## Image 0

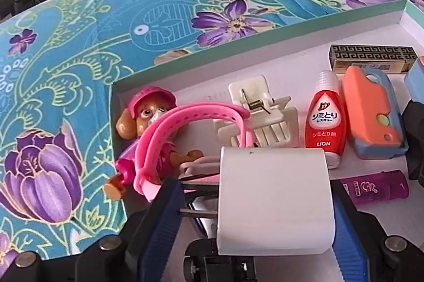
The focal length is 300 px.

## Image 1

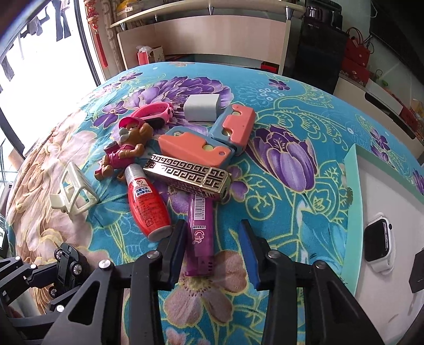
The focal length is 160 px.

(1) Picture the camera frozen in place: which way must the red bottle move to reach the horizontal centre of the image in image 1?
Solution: Right.
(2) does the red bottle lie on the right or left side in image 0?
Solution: Right.
